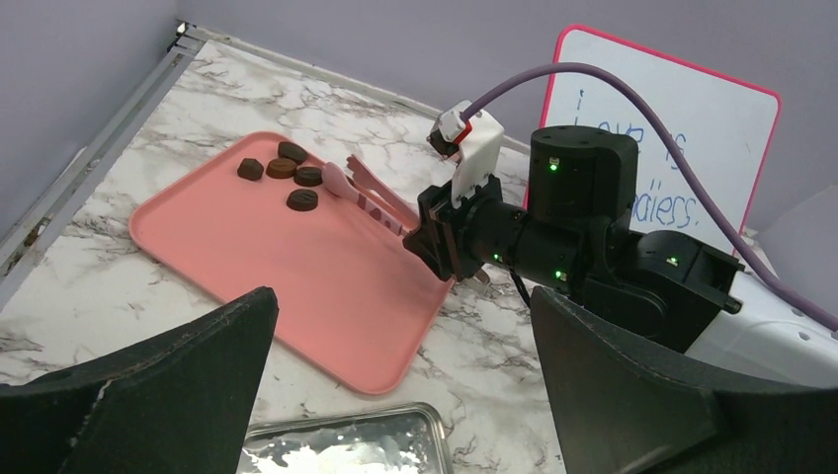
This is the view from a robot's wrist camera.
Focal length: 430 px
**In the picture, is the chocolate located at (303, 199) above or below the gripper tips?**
above

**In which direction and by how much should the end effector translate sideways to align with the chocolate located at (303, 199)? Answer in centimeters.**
left 12.8

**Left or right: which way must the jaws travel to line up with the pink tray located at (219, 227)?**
left

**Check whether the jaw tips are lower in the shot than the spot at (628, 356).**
no

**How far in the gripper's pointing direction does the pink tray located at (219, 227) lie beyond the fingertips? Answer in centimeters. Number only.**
21.9

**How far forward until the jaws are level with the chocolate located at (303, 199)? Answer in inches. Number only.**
10.8

